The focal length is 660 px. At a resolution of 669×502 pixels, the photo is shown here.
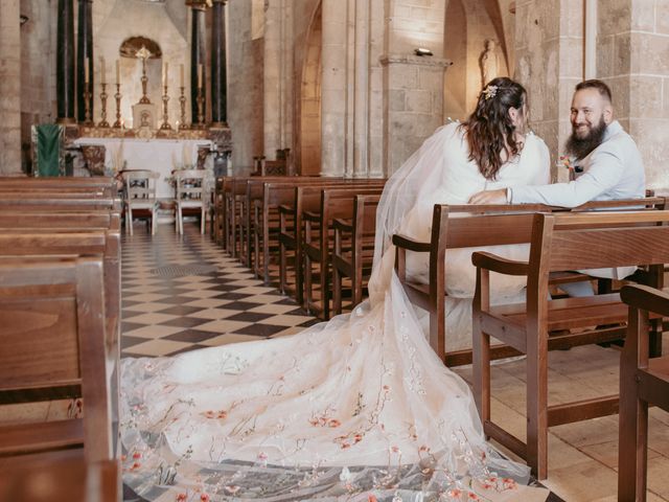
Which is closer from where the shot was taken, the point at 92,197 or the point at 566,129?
the point at 92,197

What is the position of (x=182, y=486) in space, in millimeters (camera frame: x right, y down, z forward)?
(-504, 781, 2178)

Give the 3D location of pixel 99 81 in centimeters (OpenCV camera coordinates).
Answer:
(-632, -458, 1770)

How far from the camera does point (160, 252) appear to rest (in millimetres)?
8734

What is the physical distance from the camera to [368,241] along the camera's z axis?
197 inches

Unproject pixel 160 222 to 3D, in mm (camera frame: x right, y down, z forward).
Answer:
(-3473, -574, 13109)

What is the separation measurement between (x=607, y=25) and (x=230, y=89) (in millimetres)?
13629

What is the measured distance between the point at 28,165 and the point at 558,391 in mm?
14290

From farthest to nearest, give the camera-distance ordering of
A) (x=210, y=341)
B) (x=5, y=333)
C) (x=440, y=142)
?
(x=210, y=341) → (x=440, y=142) → (x=5, y=333)

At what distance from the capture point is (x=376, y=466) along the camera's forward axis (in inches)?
91.5

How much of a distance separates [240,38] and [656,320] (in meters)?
15.4

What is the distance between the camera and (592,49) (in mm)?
4973

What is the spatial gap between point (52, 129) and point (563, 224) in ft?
43.4

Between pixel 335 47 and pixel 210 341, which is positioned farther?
pixel 335 47

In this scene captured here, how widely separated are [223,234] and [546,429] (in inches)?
292

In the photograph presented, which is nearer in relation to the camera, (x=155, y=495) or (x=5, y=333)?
(x=5, y=333)

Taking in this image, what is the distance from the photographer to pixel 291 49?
48.4ft

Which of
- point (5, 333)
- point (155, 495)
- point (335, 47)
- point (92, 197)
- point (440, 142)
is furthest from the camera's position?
point (335, 47)

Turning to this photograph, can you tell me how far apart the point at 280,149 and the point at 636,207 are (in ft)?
39.3

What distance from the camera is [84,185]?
13.3 ft

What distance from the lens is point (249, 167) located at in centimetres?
1733

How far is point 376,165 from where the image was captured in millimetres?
9906

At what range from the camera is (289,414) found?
272cm
